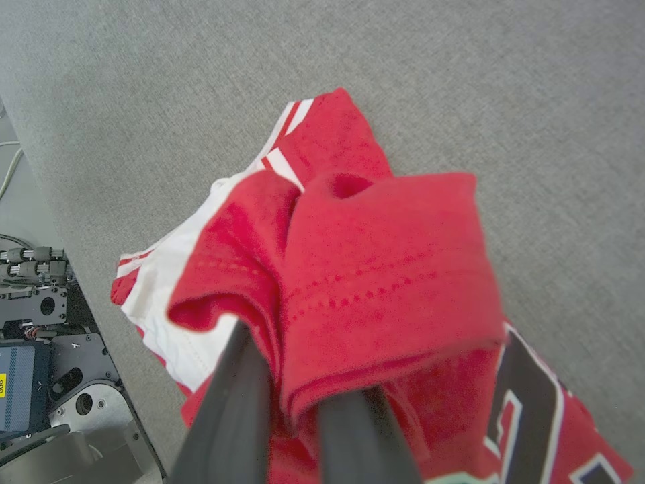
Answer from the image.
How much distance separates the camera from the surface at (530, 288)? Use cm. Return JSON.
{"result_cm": 16.0}
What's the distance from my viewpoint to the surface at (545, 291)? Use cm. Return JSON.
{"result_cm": 15.9}
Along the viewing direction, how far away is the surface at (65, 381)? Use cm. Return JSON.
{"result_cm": 42.9}
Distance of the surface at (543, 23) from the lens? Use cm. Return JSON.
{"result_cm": 18.9}
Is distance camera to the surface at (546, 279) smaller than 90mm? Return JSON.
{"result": false}
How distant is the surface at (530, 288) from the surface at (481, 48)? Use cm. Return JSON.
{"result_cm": 13.3}
